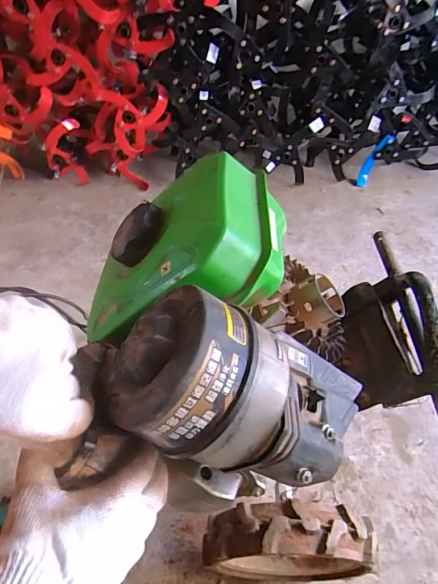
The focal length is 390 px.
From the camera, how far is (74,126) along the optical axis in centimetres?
149.8

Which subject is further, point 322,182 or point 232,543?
point 322,182

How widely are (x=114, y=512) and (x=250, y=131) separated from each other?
1564 millimetres

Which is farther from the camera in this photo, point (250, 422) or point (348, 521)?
point (348, 521)

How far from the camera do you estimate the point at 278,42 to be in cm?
144.2

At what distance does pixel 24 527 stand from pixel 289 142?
153.8cm

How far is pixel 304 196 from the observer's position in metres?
1.693

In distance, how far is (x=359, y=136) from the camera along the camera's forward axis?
1633 mm

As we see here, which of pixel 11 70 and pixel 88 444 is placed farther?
pixel 11 70

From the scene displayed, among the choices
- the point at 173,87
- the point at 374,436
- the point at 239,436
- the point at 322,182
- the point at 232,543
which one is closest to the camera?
the point at 239,436

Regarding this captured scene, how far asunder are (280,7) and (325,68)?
9.88 inches

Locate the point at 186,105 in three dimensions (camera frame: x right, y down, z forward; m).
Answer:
(-0.124, -0.711, 1.470)

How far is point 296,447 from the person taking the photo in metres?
0.327

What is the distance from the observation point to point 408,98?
4.992ft

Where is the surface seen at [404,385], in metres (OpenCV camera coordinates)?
(0.242, 0.122, 0.504)

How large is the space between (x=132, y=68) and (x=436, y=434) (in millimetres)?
1505

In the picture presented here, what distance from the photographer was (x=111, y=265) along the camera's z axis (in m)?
0.491

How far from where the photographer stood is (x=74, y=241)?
159.9 cm

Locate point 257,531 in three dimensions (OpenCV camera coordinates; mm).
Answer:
(64, 397, 639)

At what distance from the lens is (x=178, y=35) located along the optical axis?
1287 mm

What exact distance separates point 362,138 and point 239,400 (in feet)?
5.391

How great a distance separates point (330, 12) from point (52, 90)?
109.5 cm

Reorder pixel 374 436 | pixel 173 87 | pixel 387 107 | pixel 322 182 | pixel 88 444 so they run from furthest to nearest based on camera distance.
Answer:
pixel 322 182
pixel 387 107
pixel 173 87
pixel 374 436
pixel 88 444
